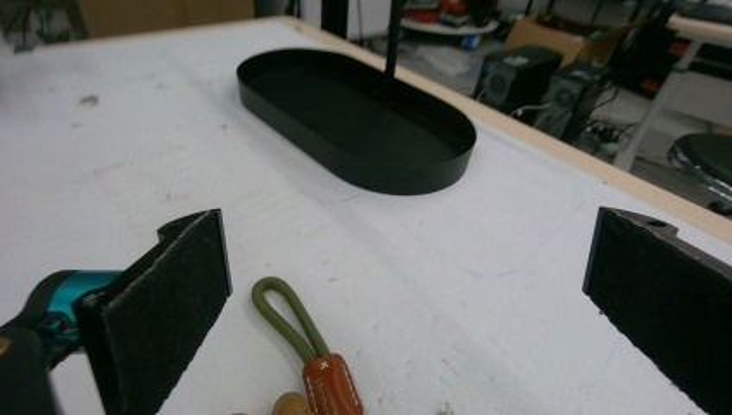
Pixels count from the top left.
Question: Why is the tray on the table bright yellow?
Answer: The tray on the table is black, not bright yellow.

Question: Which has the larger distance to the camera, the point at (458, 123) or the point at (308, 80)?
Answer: The point at (308, 80)

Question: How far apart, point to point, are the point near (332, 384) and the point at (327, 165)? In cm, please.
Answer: 19.8 cm

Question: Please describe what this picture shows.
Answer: The picture shows a white work surface with a black oval tray and a green cord loop attached to a reddish-brown piece, viewed between two black gripper fingers, with a cluttered room in the background.

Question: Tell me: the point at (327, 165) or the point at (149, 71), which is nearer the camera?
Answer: The point at (327, 165)

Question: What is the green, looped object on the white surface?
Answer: A cord loop, apparently a pull or strap.

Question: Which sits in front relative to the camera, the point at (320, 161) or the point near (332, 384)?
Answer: The point near (332, 384)

